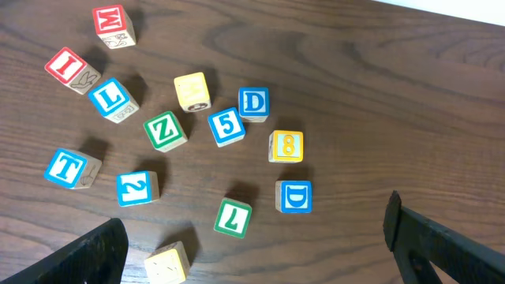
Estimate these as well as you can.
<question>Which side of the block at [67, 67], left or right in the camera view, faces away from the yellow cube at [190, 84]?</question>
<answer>Left</answer>
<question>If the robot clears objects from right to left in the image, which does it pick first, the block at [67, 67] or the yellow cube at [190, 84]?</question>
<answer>The yellow cube</answer>
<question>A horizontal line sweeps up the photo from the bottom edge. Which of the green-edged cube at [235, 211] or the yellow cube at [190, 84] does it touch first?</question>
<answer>The green-edged cube</answer>
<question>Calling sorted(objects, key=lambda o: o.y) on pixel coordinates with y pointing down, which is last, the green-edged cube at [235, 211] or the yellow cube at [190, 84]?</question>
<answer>The green-edged cube</answer>
